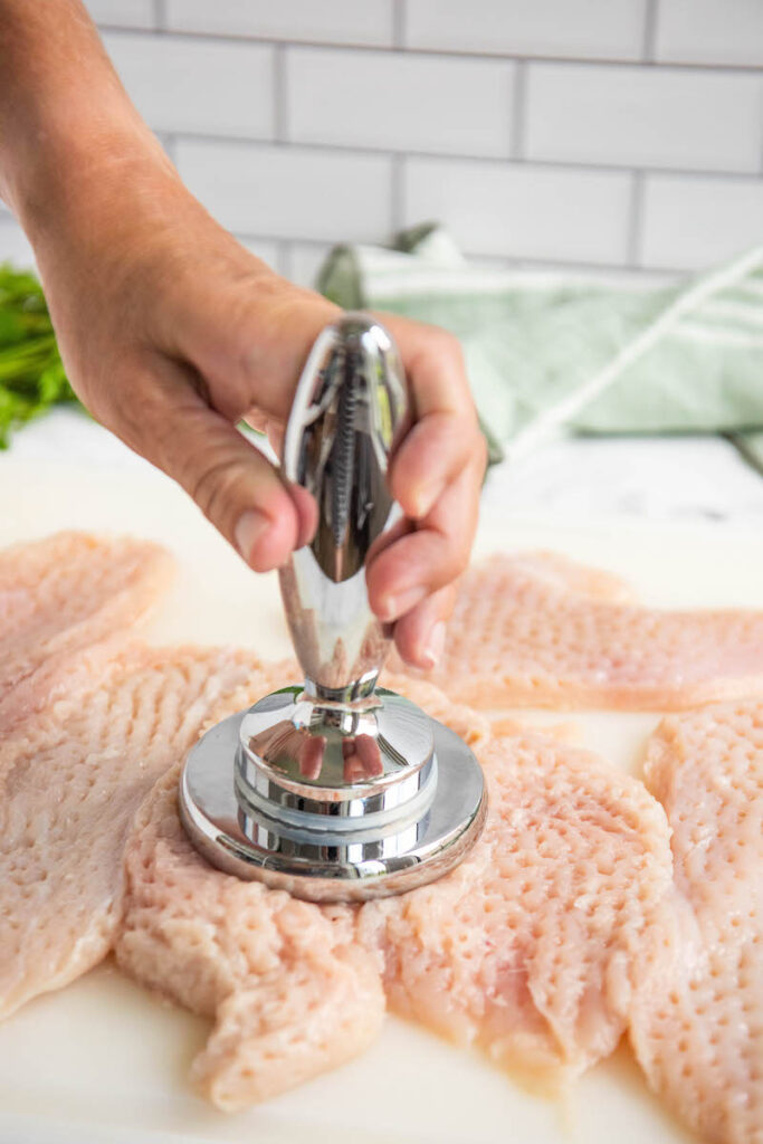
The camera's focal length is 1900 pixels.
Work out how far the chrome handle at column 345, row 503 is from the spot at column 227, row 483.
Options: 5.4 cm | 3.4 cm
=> 3.4 cm
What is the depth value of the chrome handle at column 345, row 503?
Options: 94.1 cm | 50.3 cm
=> 50.3 cm
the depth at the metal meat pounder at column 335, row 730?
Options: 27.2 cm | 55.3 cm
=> 55.3 cm
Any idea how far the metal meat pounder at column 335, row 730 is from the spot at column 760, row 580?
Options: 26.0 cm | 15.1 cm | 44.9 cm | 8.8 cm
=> 26.0 cm
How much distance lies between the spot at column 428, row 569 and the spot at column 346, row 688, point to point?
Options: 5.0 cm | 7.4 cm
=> 5.0 cm
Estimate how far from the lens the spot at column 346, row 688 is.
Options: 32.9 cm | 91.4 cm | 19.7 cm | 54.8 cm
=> 54.8 cm
